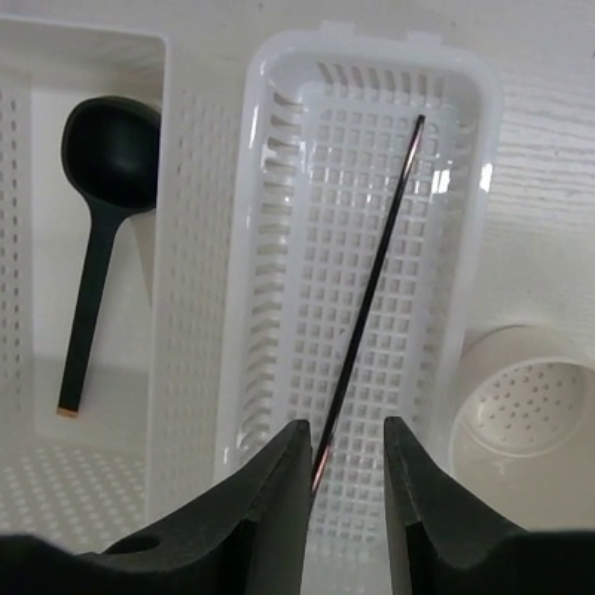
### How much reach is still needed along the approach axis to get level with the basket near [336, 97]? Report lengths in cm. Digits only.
18.8

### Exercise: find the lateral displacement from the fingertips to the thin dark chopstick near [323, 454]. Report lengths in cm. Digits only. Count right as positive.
-1.8

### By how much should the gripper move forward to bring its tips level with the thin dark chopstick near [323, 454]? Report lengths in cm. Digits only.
8.0

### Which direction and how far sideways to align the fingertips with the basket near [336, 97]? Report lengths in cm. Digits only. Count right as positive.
-0.8

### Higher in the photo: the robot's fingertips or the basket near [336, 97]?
the basket near [336, 97]

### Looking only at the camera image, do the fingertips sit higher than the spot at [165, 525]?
yes

